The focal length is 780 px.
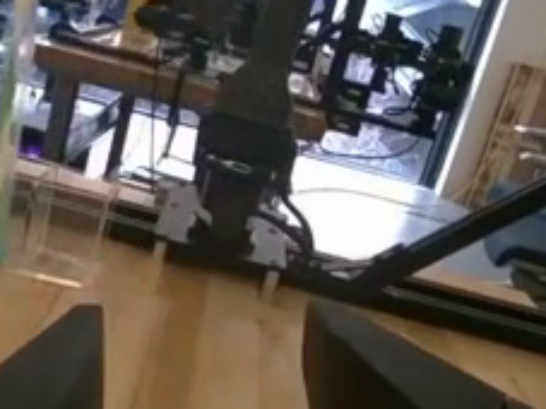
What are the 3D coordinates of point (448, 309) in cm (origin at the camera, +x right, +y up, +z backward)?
(15.8, -9.7, -76.3)

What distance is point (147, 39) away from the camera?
2.031 meters

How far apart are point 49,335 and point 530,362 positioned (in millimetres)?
706

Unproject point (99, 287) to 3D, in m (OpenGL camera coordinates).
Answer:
(-0.140, -0.067, -0.616)

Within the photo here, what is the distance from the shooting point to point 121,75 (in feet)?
6.226

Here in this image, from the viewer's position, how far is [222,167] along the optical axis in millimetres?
730

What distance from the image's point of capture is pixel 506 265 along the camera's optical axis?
2535 mm

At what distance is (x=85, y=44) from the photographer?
2033 mm

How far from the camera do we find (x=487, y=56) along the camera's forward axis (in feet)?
13.813

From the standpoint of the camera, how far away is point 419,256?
29.41 inches

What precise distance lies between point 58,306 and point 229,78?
270 mm

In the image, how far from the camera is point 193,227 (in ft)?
2.407

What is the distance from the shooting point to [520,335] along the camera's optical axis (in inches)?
30.22

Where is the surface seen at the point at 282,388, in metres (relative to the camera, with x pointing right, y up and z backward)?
(0.004, -0.127, -0.549)

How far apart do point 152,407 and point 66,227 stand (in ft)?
0.731

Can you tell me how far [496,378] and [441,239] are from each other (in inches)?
5.21
